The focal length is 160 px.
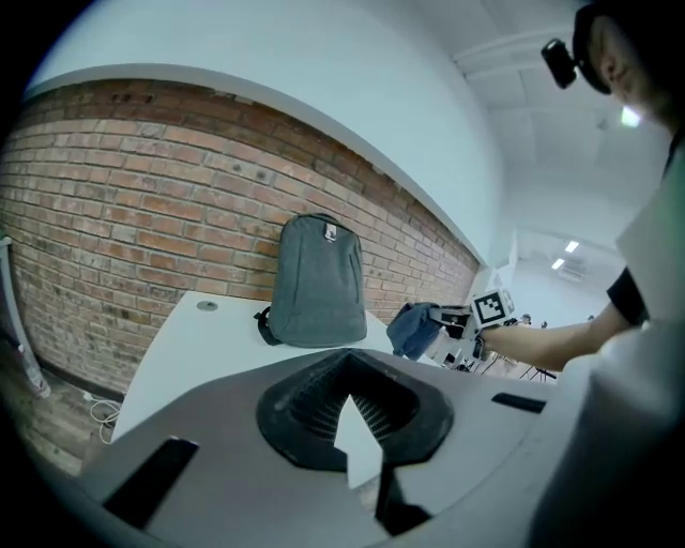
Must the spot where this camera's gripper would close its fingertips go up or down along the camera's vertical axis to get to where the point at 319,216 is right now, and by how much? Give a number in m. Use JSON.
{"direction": "up", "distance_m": 0.248}

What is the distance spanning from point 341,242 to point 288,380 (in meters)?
0.525

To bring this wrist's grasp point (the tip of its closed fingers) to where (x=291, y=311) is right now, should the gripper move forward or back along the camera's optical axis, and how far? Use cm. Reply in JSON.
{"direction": "forward", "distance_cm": 25.1}

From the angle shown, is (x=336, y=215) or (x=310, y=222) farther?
(x=336, y=215)

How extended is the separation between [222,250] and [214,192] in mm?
195

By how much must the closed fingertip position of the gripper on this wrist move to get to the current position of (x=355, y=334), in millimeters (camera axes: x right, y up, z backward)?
(22, -133, -348)

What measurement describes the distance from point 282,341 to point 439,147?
1.106 m

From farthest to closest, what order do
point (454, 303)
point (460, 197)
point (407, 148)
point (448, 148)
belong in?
point (454, 303) → point (460, 197) → point (448, 148) → point (407, 148)

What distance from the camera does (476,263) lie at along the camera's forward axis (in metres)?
1.745

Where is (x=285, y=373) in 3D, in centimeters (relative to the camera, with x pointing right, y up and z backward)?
(-3.2, -5.3, -7.4)

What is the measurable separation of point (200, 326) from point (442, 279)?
5.120 ft

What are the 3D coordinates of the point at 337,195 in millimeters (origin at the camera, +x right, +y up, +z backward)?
(-33, 311, -619)

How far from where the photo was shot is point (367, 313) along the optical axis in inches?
32.34

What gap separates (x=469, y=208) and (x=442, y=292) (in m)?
0.770

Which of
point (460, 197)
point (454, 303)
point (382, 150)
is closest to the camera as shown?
point (382, 150)

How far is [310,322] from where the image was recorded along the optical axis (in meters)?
0.377

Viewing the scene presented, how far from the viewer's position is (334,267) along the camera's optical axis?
47.8 centimetres

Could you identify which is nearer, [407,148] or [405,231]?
[407,148]

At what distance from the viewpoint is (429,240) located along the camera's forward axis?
102.6 cm

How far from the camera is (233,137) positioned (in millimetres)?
370

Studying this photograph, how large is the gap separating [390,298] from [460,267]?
1048 millimetres

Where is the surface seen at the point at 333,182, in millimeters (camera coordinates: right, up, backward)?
(-50, 356, -594)

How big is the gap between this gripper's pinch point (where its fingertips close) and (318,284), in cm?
31.2

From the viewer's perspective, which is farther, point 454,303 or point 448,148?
point 454,303

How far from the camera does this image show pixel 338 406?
9.3cm

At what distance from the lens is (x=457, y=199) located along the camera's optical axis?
0.856m

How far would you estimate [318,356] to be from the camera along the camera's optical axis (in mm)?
95
